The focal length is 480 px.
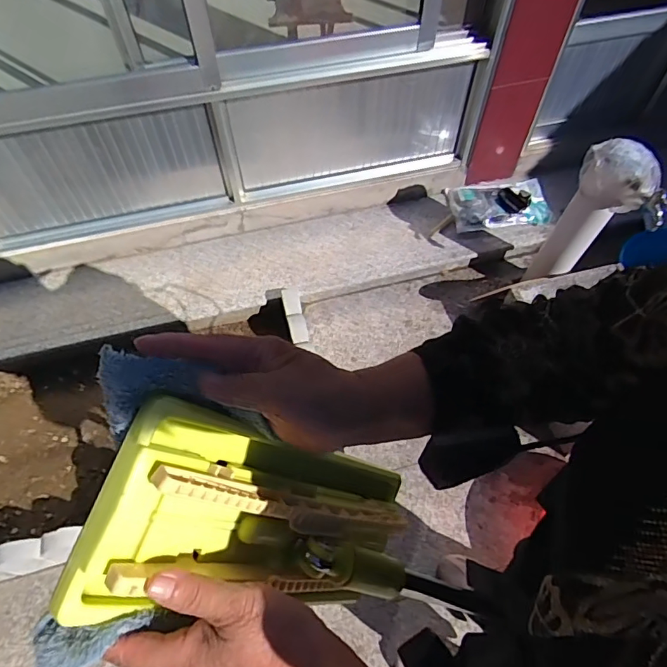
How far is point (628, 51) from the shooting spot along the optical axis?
1.45 metres

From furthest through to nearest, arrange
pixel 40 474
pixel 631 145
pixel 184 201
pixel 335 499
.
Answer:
pixel 184 201 → pixel 40 474 → pixel 631 145 → pixel 335 499

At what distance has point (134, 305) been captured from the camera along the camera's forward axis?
4.733 ft

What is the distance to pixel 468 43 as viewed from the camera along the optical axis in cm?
130.5

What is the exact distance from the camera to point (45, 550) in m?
1.08

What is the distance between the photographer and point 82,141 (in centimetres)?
126.7

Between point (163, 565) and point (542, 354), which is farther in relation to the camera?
point (542, 354)

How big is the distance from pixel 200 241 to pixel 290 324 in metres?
0.45

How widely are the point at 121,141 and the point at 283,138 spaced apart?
49.2 centimetres

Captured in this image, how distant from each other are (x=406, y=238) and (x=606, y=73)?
31.11 inches

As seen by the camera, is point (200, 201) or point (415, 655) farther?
point (200, 201)

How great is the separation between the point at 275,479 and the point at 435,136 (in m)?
1.66

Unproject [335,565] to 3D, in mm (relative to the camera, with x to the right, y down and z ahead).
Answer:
(2, 185, 384)

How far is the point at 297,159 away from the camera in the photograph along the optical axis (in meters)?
1.72

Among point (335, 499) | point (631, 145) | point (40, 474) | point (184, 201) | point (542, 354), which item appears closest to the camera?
point (542, 354)

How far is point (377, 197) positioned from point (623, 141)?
73.8cm

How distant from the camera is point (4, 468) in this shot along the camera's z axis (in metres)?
1.29

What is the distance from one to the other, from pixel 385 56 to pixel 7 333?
1.32 metres

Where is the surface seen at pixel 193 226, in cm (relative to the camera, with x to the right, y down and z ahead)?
(-44.3, -34.1, 152.9)

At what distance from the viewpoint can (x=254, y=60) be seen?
1.21 metres

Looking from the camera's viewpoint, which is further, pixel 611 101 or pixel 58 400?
pixel 611 101

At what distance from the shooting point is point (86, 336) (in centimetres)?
139.4

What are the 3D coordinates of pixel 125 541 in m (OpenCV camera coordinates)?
(-0.127, 0.127, 0.295)
